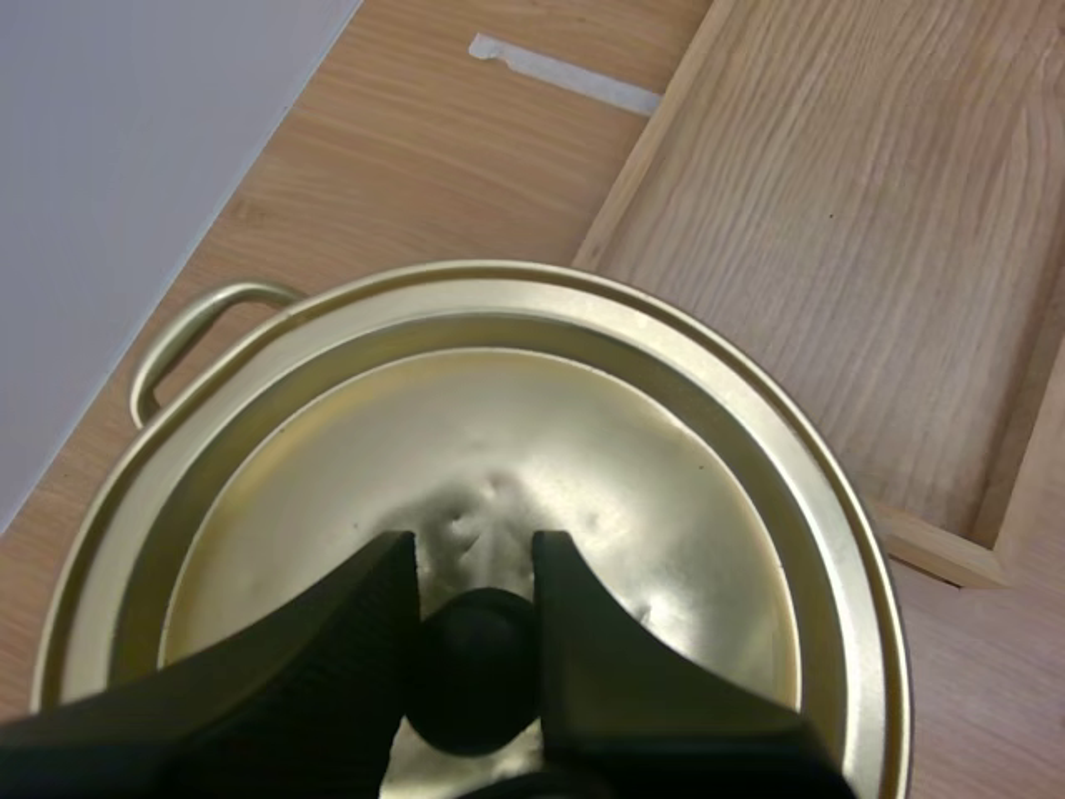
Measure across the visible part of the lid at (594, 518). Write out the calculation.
Real size ≈ 15.8 cm
Edges: (117, 467), (879, 550)
Size in the image = √((879 − 117)² + (550 − 467)²) = 767 px
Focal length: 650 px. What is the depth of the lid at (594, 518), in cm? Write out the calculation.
Distance = focal length × real size / size in the image = 650 × 15.8 / 767 = 13.4 cm
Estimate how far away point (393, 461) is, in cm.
14.6
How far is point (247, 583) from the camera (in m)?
0.142
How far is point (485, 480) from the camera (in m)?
0.146
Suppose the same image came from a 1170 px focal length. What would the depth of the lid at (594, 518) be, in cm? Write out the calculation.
Distance = focal length × real size / size in the image = 1170 × 15.8 / 767 = 24.1 cm
